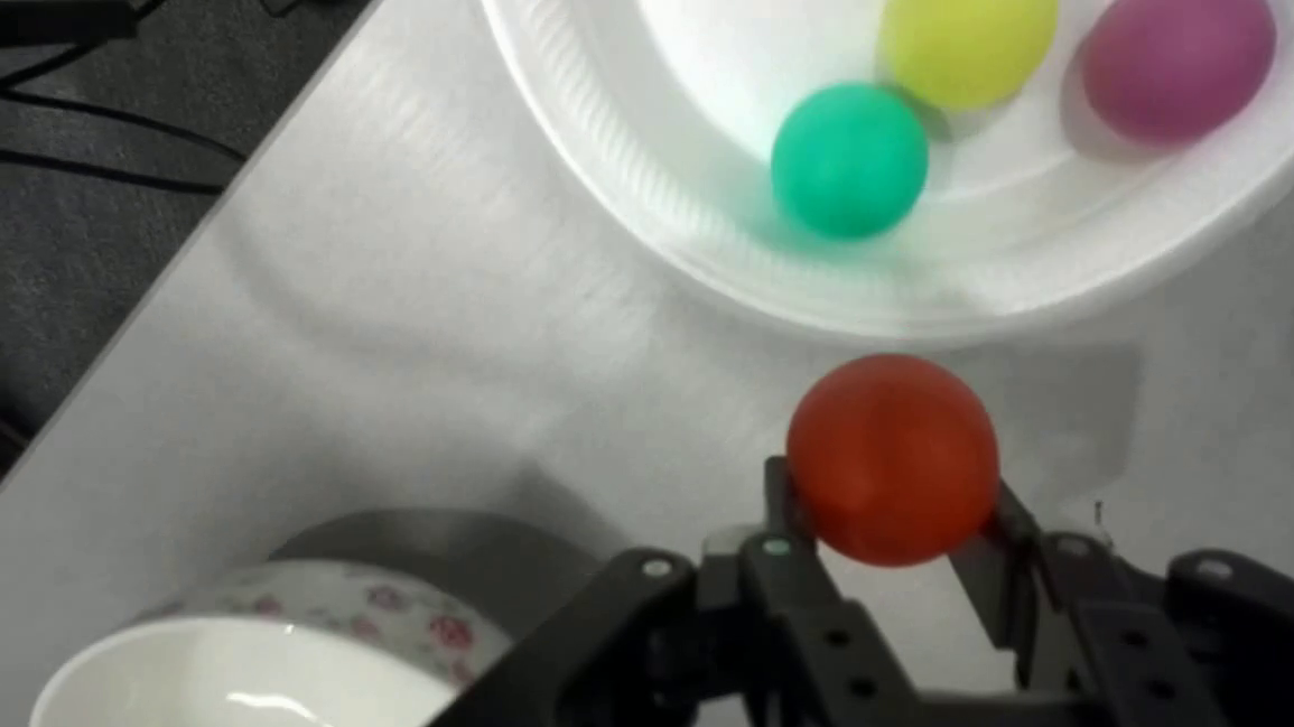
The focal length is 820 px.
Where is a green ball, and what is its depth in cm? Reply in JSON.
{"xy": [848, 161], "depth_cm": 19.5}
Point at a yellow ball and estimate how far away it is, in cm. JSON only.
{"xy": [969, 52], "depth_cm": 18.7}
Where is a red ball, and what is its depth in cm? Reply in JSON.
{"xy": [894, 459], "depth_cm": 14.4}
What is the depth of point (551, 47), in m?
0.200
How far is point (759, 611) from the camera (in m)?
0.112
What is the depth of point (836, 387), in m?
0.155
